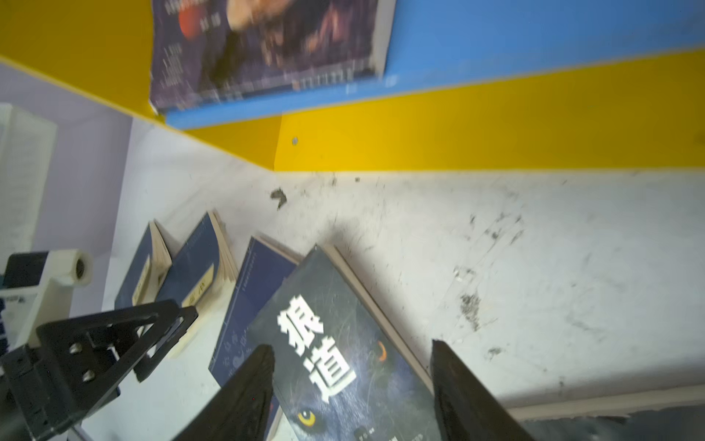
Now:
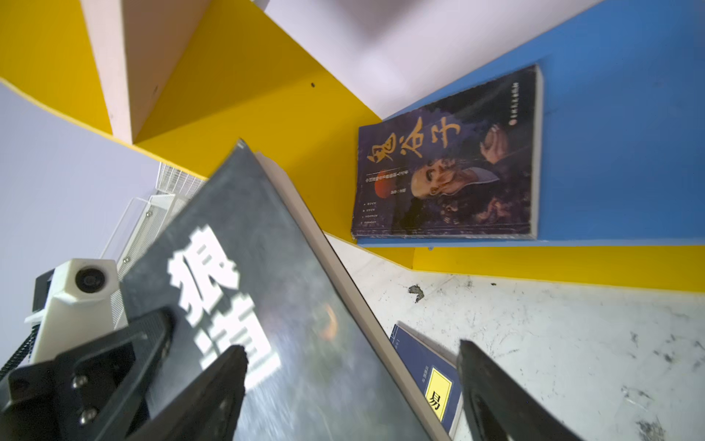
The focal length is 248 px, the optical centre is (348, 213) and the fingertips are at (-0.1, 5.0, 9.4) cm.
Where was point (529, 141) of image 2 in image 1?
out of view
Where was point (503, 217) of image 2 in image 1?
[339, 38]
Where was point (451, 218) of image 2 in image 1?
[273, 55]
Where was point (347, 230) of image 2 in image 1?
[147, 99]
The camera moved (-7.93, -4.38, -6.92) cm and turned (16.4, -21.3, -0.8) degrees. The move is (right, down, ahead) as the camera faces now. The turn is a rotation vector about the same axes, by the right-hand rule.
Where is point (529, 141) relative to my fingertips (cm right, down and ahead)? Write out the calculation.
Match in image 1: out of view, so can't triangulate
Depth ≈ 19.5 cm
Right of the camera ≈ 14.3 cm
Down from the camera ≈ -5.3 cm
From the fingertips = (right, down, depth) - fingertips = (14.3, -5.3, 19.5) - (-0.1, 5.0, 9.4) = (14.4, -10.3, 10.1) cm
Would closing now pinch that exact spot? no
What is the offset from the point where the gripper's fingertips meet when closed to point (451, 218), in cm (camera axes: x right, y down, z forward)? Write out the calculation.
Match in image 1: (273, 55)
Lens distortion: small
Corrected for the turn = (273, 55) rotated by (-16.4, 21.3, 0.8) degrees = (373, 145)
Parallax in x = 373 - 451 = -78 px
Pixels from centre = 373 - 348 = 25 px
Depth = (focal length * move right - pixels from centre * move ahead) / parallax = (248 * (-7.93) - 25 * (-6.92)) / (-78) = (-1966.64 - (-173)) / (-78) = -1793.64 / (-78) = 23.0 cm
Right of the camera = (x - centre x) * depth / focal length = (451 - 348) * 23.0 / 248 = 9.6 cm
Down from the camera = (y - centre y) * depth / focal length = (218 - 213) * 23.0 / 248 = 0.5 cm
From the fingertips = (right, down, depth) - fingertips = (9.6, 0.5, 23.0) - (-0.1, 5.0, 9.4) = (9.7, -4.5, 13.6) cm
Would closing now pinch that exact spot? no
